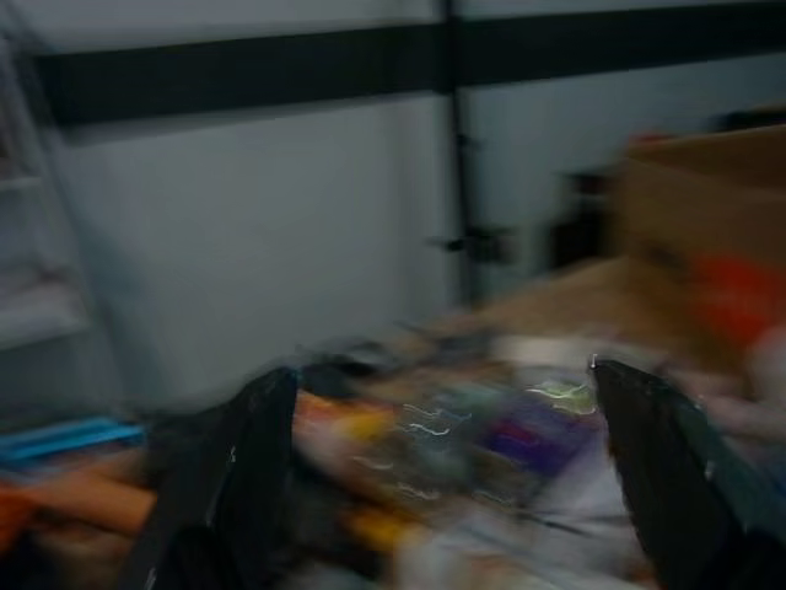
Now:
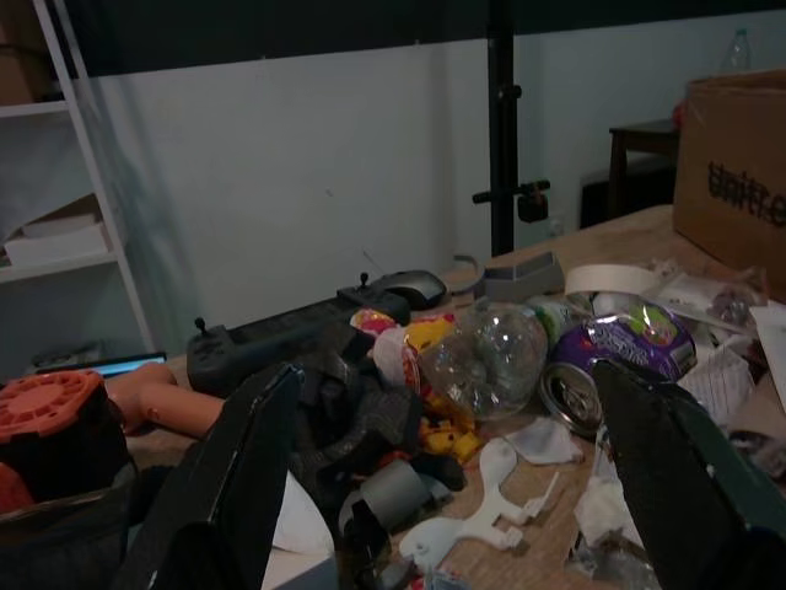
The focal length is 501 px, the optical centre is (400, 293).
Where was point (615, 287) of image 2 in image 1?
[552, 361]
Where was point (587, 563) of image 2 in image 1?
out of view
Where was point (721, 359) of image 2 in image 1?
hidden
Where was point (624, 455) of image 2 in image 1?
on the gripper
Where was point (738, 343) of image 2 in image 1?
hidden
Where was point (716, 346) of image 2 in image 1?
hidden
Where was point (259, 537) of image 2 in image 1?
on the gripper
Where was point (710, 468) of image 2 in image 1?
on the gripper
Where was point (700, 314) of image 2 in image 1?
hidden
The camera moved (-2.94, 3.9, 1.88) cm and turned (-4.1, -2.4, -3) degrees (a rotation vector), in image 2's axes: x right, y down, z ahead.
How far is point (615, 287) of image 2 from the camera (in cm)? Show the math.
Same point in image 1: (552, 361)
Lens distortion: small
With the camera's turn undone = (552, 361) rotated by (4.1, 2.4, 3) degrees = (571, 334)
Disparity in y = 334 - 287 = 47 px
Pixels from centre = 334 - 293 = 41 px
Depth = (focal length * move down - pixels from centre * move ahead) / disparity = (501 * 3.9 - 41 * 1.88) / 47 = (1953.9 - 77.08) / 47 = 1876.82 / 47 = 39.9 cm
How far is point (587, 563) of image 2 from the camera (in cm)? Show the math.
Same point in image 1: out of view, so can't triangulate
Depth ~ 23.1 cm
